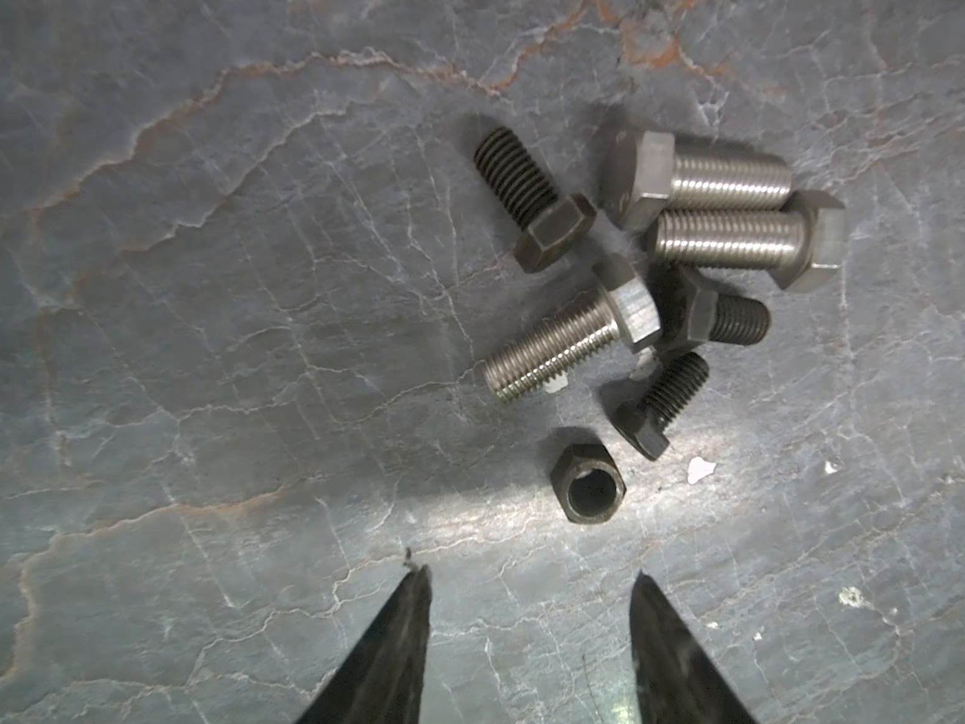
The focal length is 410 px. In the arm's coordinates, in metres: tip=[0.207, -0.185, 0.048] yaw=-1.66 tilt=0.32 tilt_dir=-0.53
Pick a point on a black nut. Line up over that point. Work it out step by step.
Black nut: pixel (587, 480)
Spot straight below the gripper: (509, 501)
Gap right in the image ≈ 0.023 m
Gap up in the image ≈ 0.008 m
Image right, in the arm's axes = (cos(yaw), sin(yaw)) = (cos(-1.66), sin(-1.66)) = (-0.089, -0.996)
Image up, in the arm's axes = (-sin(yaw), cos(yaw)) = (0.996, -0.089)
Move = gap right × image right + gap up × image up = 0.023 × (-0.089, -0.996) + 0.008 × (0.996, -0.089) = (0.006, -0.024) m
Target = tip + move = (0.207, -0.185) + (0.006, -0.024) = (0.213, -0.209) m
Distance to move = √(0.006² + (-0.024)²) = 0.025 m
Lined up before the move (within 0.02 m)? 0.025 ≥ 0.02, so no
